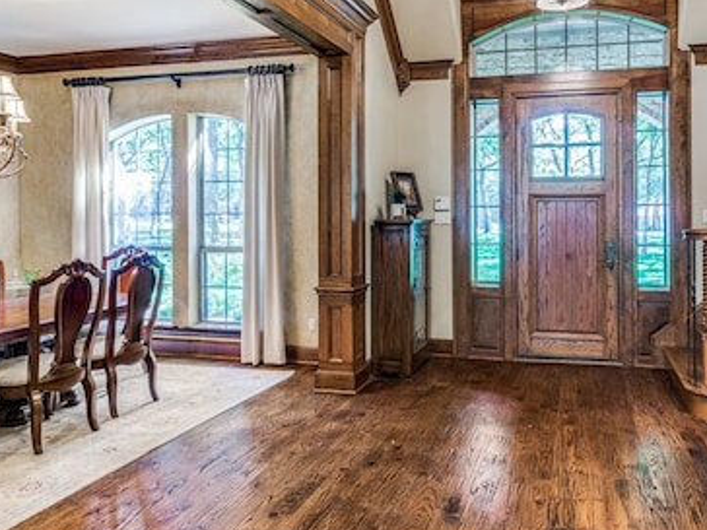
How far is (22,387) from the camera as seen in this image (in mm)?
3822

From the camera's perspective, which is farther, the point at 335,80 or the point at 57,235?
the point at 57,235

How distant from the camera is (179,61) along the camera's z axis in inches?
235

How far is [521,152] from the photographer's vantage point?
5159mm

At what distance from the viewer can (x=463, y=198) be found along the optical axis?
538cm

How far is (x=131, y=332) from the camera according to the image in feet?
14.5

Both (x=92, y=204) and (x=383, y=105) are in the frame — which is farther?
(x=92, y=204)

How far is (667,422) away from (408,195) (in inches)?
109

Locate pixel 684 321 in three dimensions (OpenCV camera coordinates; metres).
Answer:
(2.83, 0.49, 4.75)

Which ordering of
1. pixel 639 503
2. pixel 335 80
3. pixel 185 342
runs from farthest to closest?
pixel 185 342 > pixel 335 80 > pixel 639 503

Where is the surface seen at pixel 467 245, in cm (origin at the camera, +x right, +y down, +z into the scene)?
(107, -19, 544)

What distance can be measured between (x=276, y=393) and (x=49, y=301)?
66.7 inches

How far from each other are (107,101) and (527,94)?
4093 mm

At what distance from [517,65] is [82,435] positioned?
4.40 meters

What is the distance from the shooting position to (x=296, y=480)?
10.5 ft

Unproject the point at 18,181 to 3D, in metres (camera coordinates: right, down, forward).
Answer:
(-3.36, -0.89, 6.64)

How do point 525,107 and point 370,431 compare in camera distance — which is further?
point 525,107

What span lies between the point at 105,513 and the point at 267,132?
136 inches

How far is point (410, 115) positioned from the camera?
5.53 metres

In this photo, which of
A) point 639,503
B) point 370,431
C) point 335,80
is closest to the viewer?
point 639,503

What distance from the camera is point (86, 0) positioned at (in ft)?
15.5

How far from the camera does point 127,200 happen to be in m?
6.49

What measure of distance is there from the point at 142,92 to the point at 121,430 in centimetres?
348
